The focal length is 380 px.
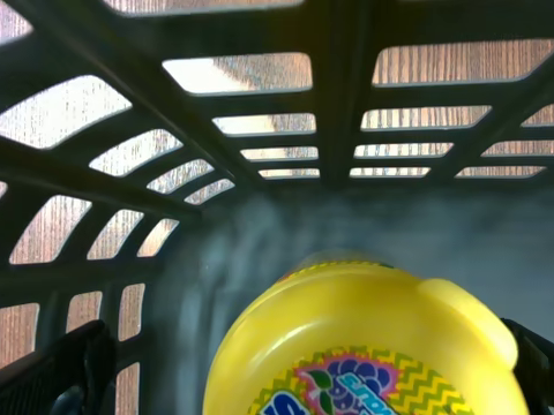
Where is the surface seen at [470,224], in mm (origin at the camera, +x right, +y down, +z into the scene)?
(76, 7, 142)

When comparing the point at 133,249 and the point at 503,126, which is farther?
the point at 133,249

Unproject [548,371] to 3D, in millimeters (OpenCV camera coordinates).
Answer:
(53, 32, 69)

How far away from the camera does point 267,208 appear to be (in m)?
0.152

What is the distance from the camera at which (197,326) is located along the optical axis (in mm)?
154

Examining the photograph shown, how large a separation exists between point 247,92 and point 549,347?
0.257ft

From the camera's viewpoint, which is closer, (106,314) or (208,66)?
(106,314)

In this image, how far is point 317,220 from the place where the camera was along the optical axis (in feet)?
0.495

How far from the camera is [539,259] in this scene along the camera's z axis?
138 mm

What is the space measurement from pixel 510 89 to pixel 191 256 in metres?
0.124

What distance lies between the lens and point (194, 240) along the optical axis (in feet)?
0.497

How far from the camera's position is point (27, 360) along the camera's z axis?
75mm

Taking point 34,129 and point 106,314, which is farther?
point 34,129

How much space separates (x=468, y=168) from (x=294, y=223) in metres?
0.068

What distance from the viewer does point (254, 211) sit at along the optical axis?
15.2 cm

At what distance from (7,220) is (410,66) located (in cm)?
15.5

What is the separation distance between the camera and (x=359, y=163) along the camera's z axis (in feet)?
0.365
